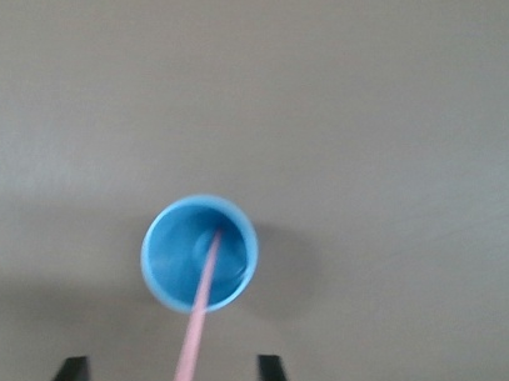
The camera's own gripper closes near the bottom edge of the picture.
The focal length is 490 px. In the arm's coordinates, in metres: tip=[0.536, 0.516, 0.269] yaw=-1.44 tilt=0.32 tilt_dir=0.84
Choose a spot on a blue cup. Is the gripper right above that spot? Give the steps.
Blue cup: at (180, 234)
Where the gripper would land: (253, 306)
Gap right in the image: about -0.054 m
Gap up in the image: about 0.062 m
Image right, in the arm's axes = (cos(yaw), sin(yaw)) = (cos(-1.44), sin(-1.44)) = (0.130, -0.991)
Image up, in the arm's axes = (-sin(yaw), cos(yaw)) = (0.991, 0.130)
Move = gap right * image right + gap up * image up = -0.054 * (0.130, -0.991) + 0.062 * (0.991, 0.130) = (0.054, 0.062) m
Goal = tip + move = (0.536, 0.516) + (0.054, 0.062) = (0.590, 0.578) m
Distance to move = sqrt(0.054^2 + 0.062^2) = 0.082 m
Lined up (within 0.02 m)? 0.082 >= 0.02, so no
